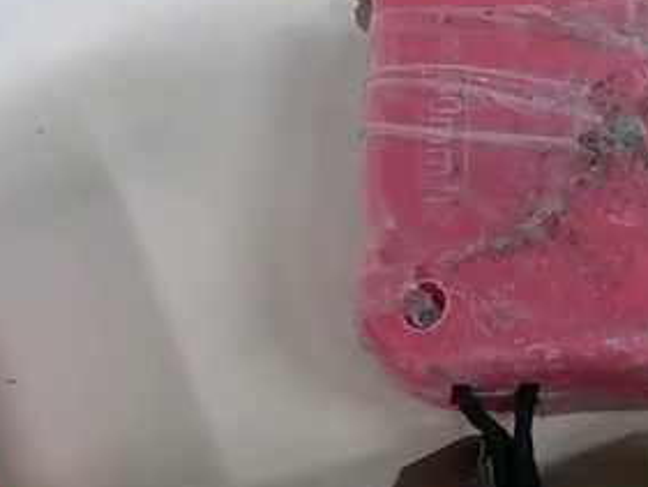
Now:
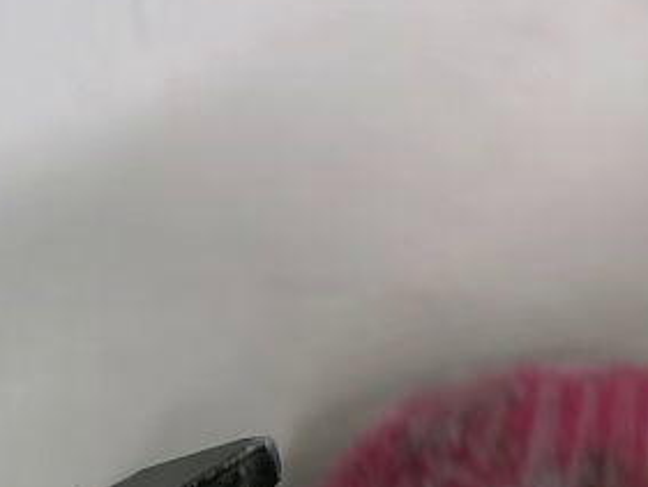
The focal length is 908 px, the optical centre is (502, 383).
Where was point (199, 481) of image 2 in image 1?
on the gripper
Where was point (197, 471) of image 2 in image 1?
on the gripper
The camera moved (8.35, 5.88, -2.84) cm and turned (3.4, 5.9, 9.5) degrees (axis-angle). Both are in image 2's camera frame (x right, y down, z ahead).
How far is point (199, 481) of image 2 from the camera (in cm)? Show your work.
Same point in image 1: it moves with the camera, so can't triangulate
Depth ≈ 7.9 cm
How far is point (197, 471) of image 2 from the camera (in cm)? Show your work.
Same point in image 1: it moves with the camera, so can't triangulate
Depth ≈ 8.1 cm
